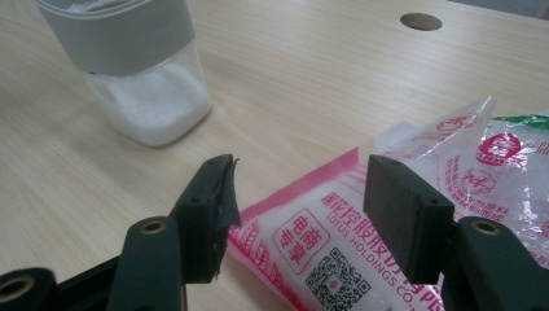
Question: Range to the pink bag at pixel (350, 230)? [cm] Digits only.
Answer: 11.9

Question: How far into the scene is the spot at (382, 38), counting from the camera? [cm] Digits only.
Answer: 32.2

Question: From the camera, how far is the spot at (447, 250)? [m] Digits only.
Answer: 0.067

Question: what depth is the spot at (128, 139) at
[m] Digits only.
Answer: 0.229

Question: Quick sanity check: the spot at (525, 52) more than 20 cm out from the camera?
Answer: yes

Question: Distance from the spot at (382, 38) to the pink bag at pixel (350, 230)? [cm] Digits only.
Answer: 27.9

